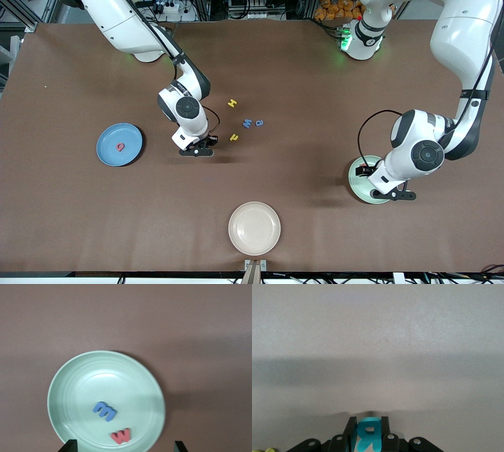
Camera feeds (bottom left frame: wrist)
Determine if the end effector, advanced 300 mm along its pointing direction, would still be short of the small blue lowercase letter at <104, 410>. (Y/N)
N

If the hand keeps moving straight where it points, how far until the fingertips are level with the green plate at <63, 389> in millimeters?
about 126 mm

Give the up/down error between the gripper's forward axis and the small blue lowercase letter at <104, 410>, measured in the wrist camera view. Use millimeters.
up by 9 mm

Relative to the gripper, how far over to the left or right is the small blue lowercase letter at <104, 410> in millimeters?
left by 46 mm

How much do I need to move up or down, in my own frame, to center the gripper on the green plate at <63, 389> in millimeters?
up by 47 mm

The green plate at <63, 389>, left of the hand or right of it?
left

